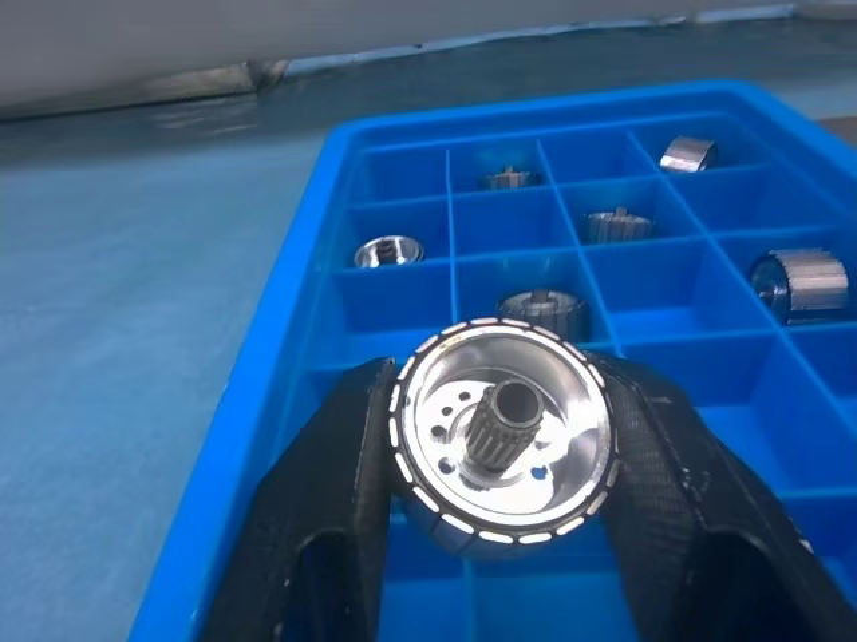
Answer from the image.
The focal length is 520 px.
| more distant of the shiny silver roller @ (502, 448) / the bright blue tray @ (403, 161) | the bright blue tray |
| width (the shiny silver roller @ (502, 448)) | 1.4 inches |
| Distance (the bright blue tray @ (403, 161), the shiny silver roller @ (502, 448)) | 9.7 inches |
